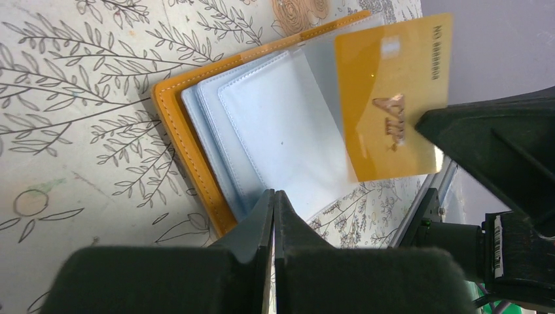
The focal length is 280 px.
length the gold card please
Use cm. Roughly is fine. ~8 cm.
Teleop here, how wide is the gold card so I can set the jaws? Use cm. Roughly is fine. ~5 cm.
Give me the depth of the gold card. Use cm. Roughly is fine. ~14 cm.
